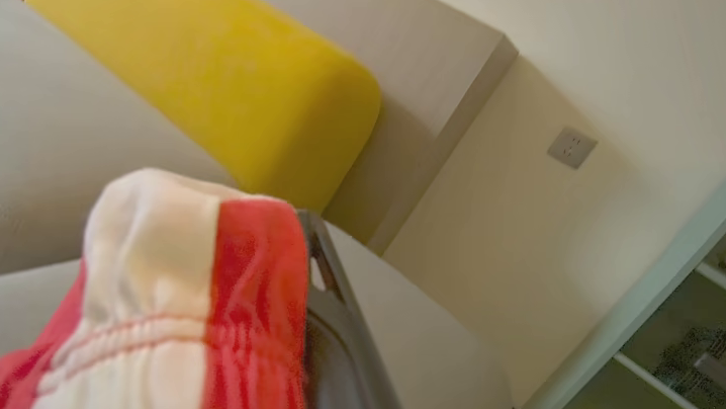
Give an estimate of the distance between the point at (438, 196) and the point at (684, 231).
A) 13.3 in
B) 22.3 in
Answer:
B
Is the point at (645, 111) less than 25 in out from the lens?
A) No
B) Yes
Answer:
A
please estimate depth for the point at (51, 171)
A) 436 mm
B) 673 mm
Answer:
B
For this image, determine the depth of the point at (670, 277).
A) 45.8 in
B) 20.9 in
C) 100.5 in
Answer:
A
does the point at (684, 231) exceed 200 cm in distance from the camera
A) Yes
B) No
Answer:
B
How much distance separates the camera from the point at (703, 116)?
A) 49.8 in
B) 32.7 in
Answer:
A
